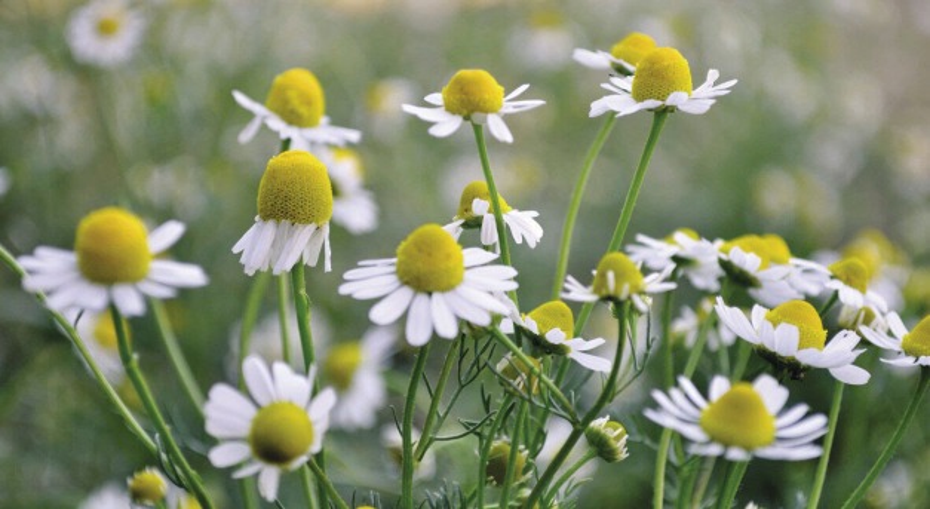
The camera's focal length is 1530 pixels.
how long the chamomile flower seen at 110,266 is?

Approx. 2.2cm.

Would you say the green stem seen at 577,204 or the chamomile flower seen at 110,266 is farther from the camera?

The green stem.

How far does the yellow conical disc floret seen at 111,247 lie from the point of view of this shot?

Approx. 19.2cm.

